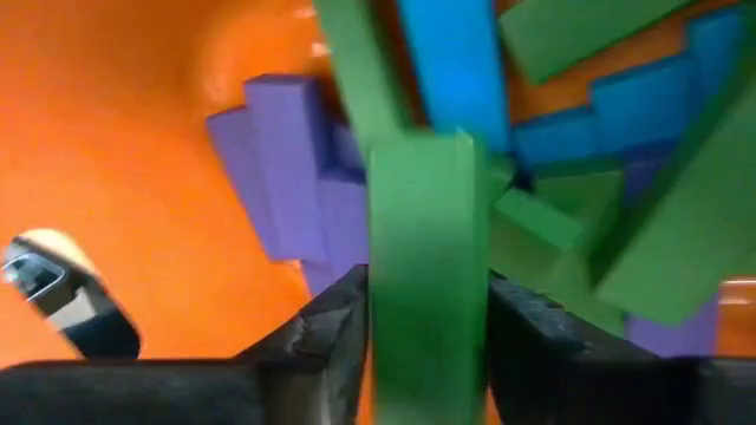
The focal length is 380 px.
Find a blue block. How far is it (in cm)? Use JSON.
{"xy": [455, 59], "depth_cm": 10.4}
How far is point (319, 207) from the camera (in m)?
0.16
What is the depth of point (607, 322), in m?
0.12
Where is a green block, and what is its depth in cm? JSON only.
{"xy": [425, 272], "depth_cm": 8.2}
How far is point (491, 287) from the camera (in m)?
0.09
